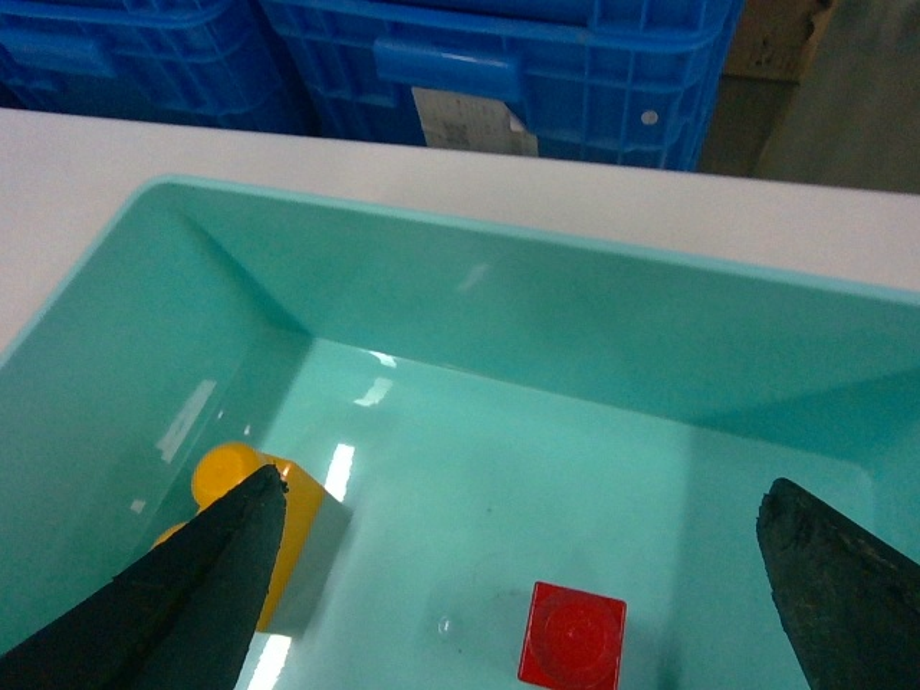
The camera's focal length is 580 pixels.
To line the gripper up with the red block @ (572, 640) in its own frame, it must move 87mm down.
From the hand's current position, the red block @ (572, 640) is to the right.
Depth-wise, along the approach, the red block @ (572, 640) lies in front of the fingers by 29mm.
